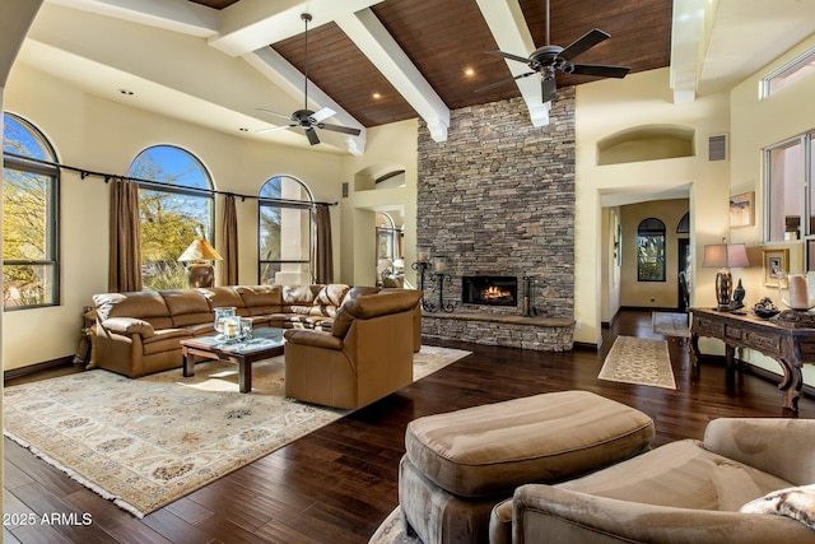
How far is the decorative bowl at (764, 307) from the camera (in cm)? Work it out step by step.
Edges: (761, 298), (775, 316)
Physical span: about 23.6 cm
Apparent span = sqrt((775 - 761)^2 + (316 - 298)^2) = 23 px
Focal length: about 400 px
Distance from the camera = focal length * physical span / apparent span = 400 * 23.6 / 23 = 410.4 cm
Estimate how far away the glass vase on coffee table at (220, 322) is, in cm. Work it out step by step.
Edges: (224, 306), (224, 335)
Physical span: about 33.6 cm
Apparent span = 335 - 306 = 29 px
Distance from the camera = focal length * physical span / apparent span = 400 * 33.6 / 29 = 463.4 cm
